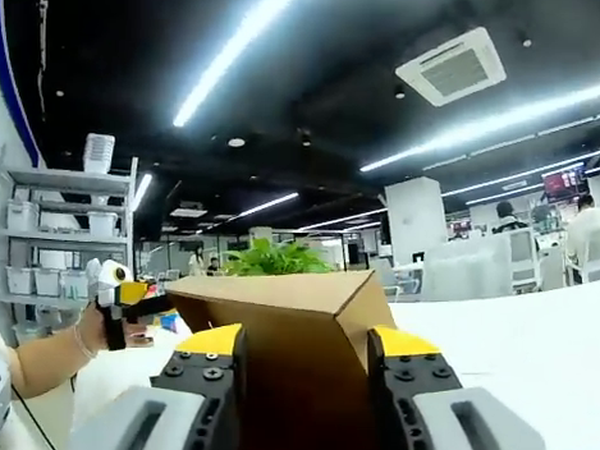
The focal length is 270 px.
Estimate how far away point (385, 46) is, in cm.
199.2
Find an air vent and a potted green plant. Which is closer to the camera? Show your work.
Air vent: pixel (461, 68), depth ≈ 188.1 cm
Potted green plant: pixel (265, 260), depth ≈ 85.5 cm
Depths: 85.5 < 188.1
Closer to the camera: potted green plant
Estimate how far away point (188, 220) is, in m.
5.486
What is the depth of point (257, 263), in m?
0.854
